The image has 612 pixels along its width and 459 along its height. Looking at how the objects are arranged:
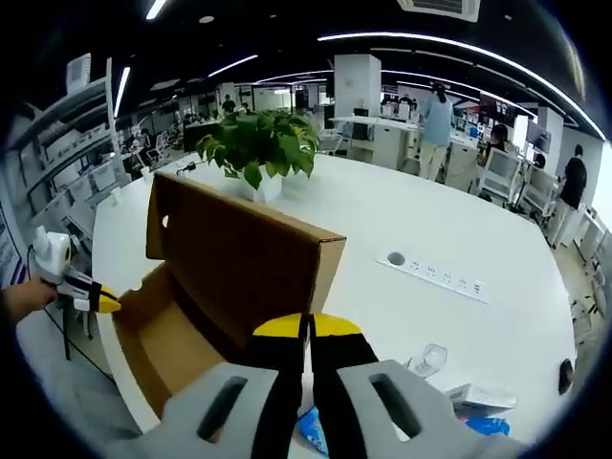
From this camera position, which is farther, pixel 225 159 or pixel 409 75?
pixel 409 75

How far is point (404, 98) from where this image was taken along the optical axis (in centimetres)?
401.4

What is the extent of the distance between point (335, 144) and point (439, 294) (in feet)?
8.691

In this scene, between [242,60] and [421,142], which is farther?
[242,60]

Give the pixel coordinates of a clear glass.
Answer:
[428, 360]

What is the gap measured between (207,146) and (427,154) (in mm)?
2540

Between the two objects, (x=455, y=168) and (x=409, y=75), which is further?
(x=409, y=75)

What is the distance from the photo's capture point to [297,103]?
5454 mm

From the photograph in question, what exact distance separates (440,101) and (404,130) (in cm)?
80.5

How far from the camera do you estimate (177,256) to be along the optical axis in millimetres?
252

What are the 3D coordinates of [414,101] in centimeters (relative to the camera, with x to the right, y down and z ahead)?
(299.7, -347.3, 424.6)

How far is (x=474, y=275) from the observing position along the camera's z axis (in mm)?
337

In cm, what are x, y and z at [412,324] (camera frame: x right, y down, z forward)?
(17.9, 16.7, 27.9)

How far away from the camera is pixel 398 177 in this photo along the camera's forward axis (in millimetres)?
785

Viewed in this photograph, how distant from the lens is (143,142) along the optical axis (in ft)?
11.552

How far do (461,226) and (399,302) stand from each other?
38.2 cm

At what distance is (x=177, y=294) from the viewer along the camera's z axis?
1.056 feet

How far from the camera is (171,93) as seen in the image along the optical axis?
409.6cm

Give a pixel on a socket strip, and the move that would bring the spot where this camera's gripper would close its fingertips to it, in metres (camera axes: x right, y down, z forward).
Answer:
(435,273), offset (0.266, 0.046, 0.236)
